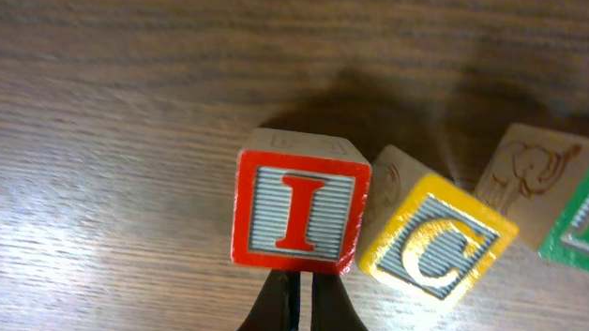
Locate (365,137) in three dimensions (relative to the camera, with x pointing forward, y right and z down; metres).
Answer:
(0.097, 0.023, -0.009)

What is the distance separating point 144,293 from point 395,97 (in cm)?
11.3

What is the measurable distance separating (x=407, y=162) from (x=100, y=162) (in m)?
0.095

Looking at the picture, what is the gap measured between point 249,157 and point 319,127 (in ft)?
0.113

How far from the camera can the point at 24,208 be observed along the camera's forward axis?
0.103 m

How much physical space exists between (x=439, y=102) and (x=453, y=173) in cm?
2.4

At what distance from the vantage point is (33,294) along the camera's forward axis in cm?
11.3

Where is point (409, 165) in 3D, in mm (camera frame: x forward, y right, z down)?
(80, 30, 0)

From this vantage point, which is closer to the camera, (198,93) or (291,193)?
(291,193)

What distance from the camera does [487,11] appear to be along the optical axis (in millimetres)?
88

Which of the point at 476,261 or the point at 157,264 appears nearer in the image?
the point at 476,261

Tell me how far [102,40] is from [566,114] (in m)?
0.145

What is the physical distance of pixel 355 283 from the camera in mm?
113

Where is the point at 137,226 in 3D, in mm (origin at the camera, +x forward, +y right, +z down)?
(105, -55, 21)

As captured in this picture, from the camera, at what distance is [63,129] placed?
9.6 centimetres

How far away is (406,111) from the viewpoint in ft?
0.312

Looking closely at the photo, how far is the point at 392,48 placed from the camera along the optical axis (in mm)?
90

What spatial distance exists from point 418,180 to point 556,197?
3.6 centimetres

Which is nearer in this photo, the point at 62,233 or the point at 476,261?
the point at 476,261

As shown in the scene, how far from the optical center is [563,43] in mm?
90

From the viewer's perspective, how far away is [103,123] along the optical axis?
96mm
